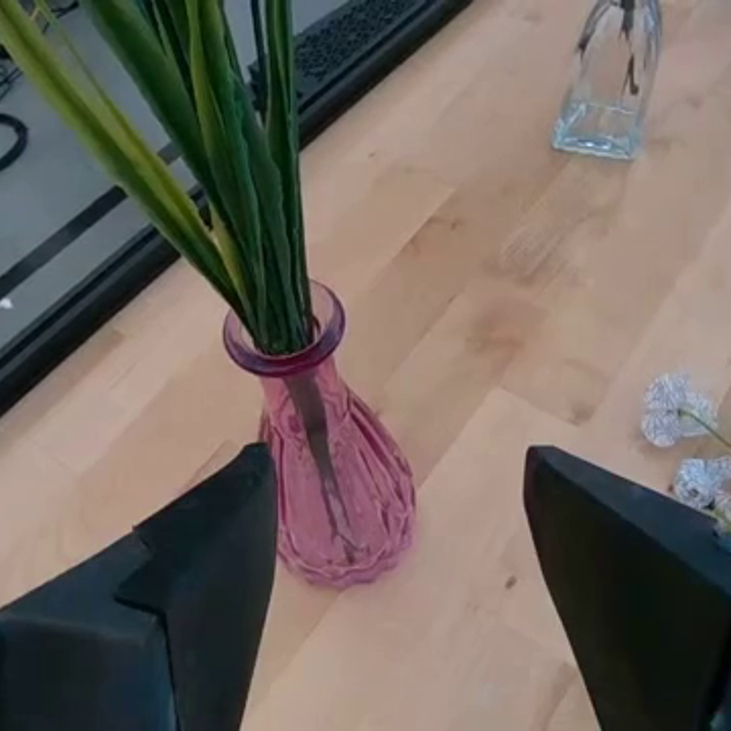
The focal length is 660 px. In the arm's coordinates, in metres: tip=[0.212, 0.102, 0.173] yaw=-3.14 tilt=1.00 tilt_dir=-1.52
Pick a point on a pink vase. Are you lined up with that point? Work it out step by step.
Pink vase: pixel (346, 494)
Spot straight below the gripper: (406, 703)
Error right in the picture ≈ -0.019 m
Error up in the picture ≈ 0.058 m
Picture right, in the arm's axes = (cos(yaw), sin(yaw)) = (cos(-3.14), sin(-3.14)) = (-1.000, -0.002)
Picture up, in the arm's axes = (-sin(yaw), cos(yaw)) = (0.002, -1.000)
Move = error right × picture right + error up × picture up = -0.019 × (-1.000, -0.002) + 0.058 × (0.002, -1.000) = (0.019, -0.058) m
Goal = tip + move = (0.212, 0.102) + (0.019, -0.058) = (0.231, 0.044) m
Distance to move = √(0.019² + (-0.058)²) = 0.061 m
Lined up (within 0.02 m)? 0.061 ≥ 0.02, so no
